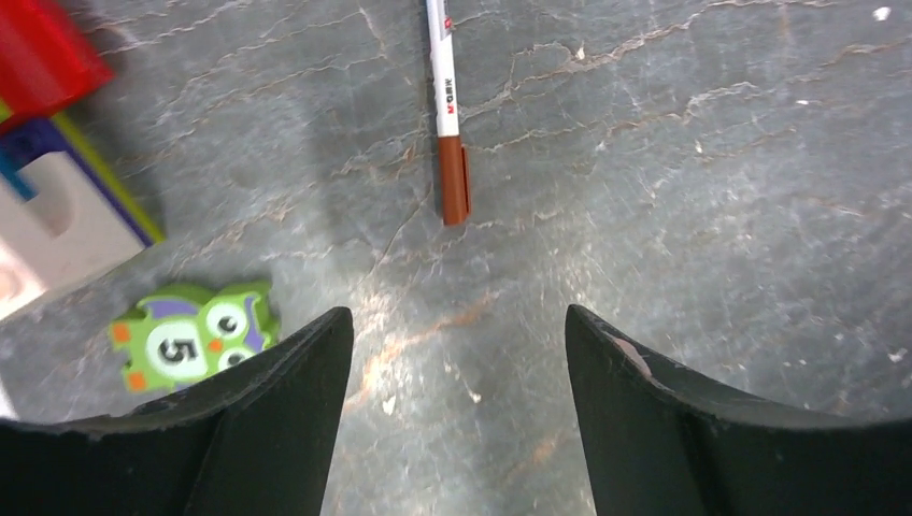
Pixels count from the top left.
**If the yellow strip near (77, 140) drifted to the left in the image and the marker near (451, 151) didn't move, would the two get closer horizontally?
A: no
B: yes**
A

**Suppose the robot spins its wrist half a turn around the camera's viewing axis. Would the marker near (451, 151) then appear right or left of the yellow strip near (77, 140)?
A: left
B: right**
A

